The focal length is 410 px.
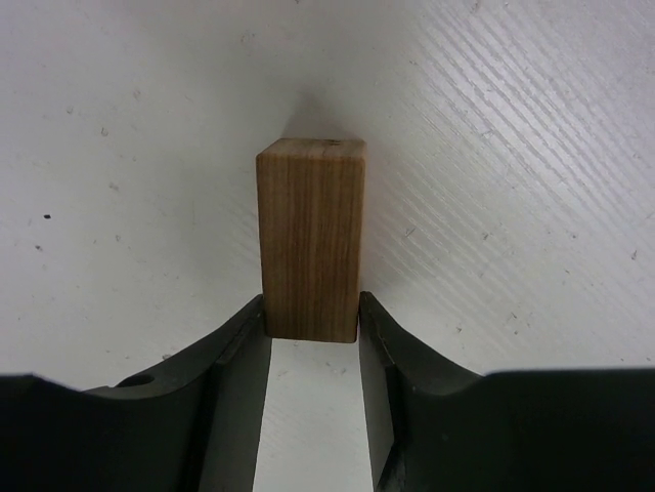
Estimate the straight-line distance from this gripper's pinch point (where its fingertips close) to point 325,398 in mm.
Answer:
56

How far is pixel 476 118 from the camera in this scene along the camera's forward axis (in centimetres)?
12.3

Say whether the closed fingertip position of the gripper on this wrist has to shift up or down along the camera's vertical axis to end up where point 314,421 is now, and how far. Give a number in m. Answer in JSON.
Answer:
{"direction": "down", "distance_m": 0.061}

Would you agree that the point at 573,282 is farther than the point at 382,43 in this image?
Yes

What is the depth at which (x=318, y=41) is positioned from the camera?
12.0 cm

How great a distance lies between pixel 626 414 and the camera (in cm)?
3.2

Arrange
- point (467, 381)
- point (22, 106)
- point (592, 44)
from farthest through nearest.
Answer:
1. point (22, 106)
2. point (592, 44)
3. point (467, 381)

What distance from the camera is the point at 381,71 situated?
0.399 ft

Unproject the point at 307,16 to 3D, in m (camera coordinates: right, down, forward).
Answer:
(-0.006, -0.068, 0.118)

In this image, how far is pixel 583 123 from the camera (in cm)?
12.0

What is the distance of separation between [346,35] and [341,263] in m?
0.067

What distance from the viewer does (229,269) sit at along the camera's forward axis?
0.517 ft

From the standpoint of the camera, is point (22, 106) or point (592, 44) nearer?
point (592, 44)

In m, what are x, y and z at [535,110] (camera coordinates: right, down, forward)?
(0.062, -0.042, 0.120)

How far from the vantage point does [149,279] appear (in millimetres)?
165

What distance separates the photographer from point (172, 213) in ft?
0.496

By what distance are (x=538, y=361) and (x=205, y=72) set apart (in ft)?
0.526

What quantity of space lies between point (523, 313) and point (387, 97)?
9.2cm

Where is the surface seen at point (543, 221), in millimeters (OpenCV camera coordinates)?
(72, -9, 134)

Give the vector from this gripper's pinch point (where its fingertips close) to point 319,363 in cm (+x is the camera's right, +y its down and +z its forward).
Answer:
(0.1, 2.9, 2.2)

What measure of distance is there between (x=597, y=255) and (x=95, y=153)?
18.0 cm

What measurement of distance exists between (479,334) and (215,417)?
0.372 feet

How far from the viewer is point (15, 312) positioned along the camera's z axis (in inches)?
7.20

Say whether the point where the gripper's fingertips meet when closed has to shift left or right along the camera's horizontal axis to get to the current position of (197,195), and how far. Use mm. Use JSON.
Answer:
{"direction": "left", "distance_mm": 43}

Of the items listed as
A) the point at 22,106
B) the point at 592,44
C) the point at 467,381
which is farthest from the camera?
the point at 22,106

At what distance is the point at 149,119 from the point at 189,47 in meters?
0.028

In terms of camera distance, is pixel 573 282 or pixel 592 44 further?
pixel 573 282
